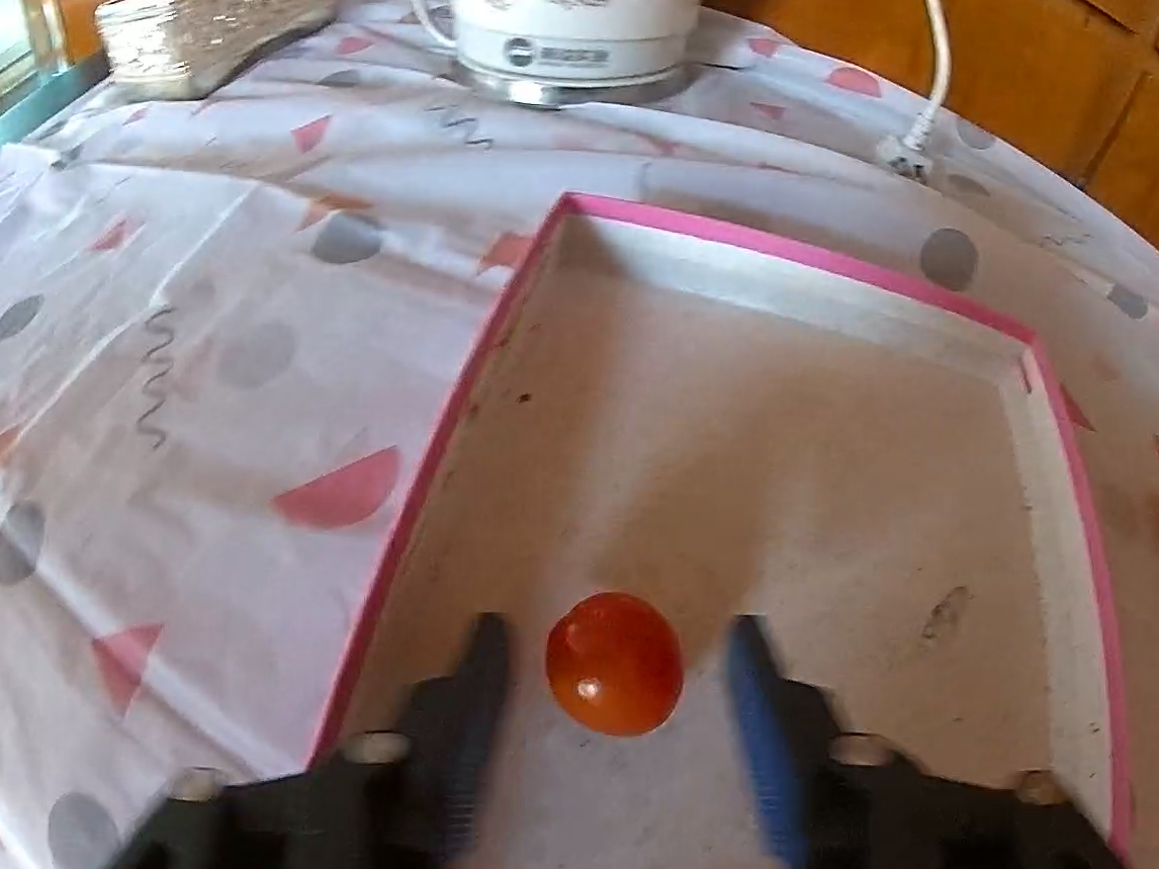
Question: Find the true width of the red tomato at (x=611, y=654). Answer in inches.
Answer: ~1.1 inches

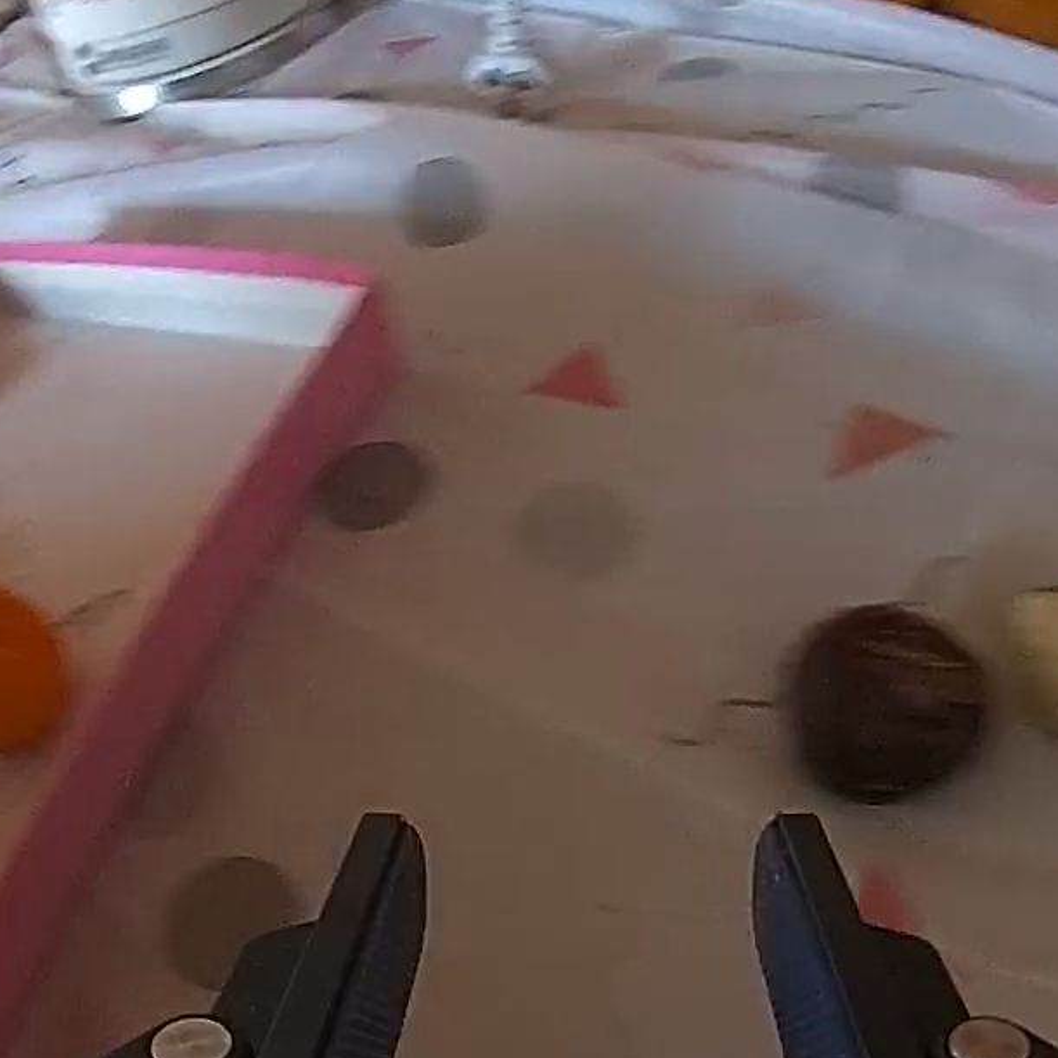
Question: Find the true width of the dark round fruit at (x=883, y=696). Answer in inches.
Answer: ~1.6 inches

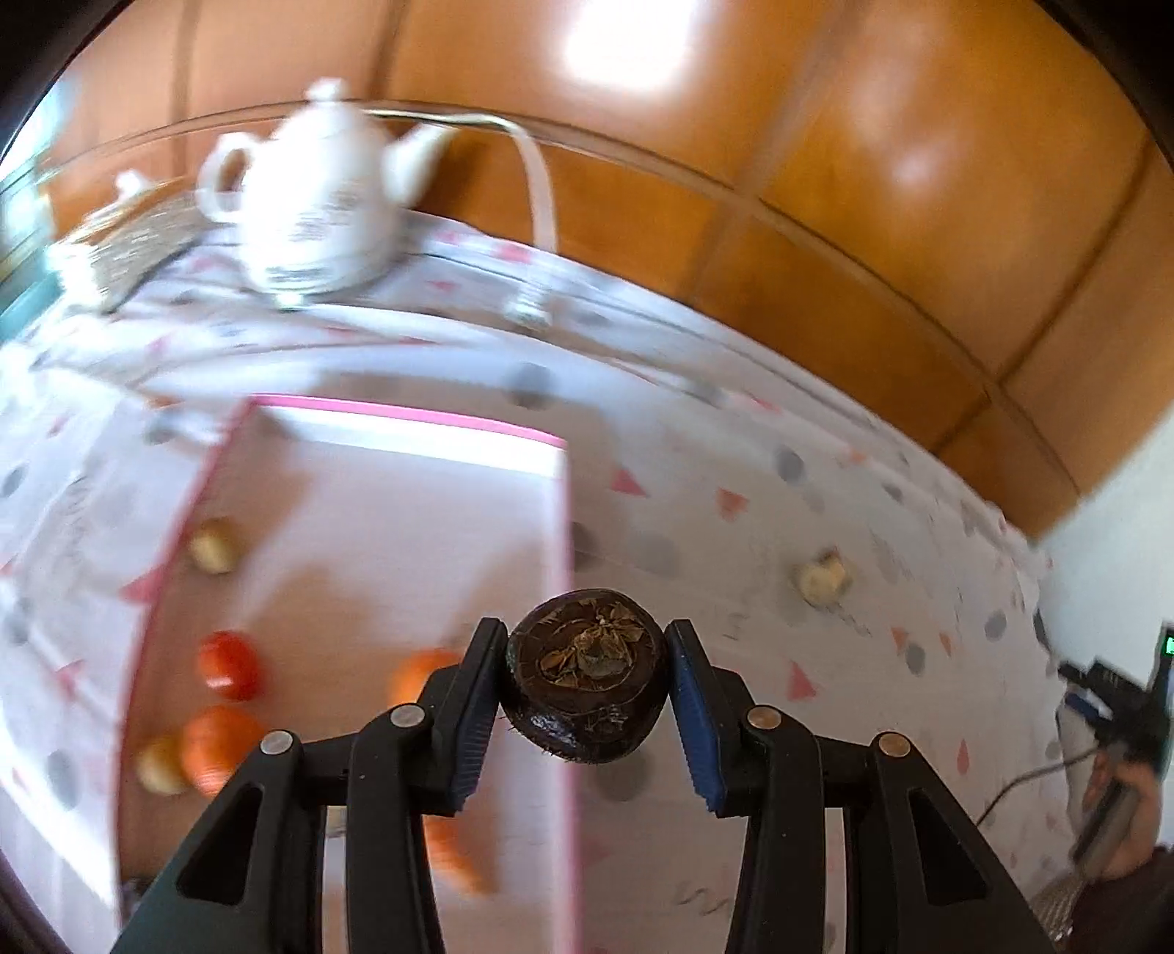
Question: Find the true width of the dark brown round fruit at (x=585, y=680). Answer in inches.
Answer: ~1.5 inches

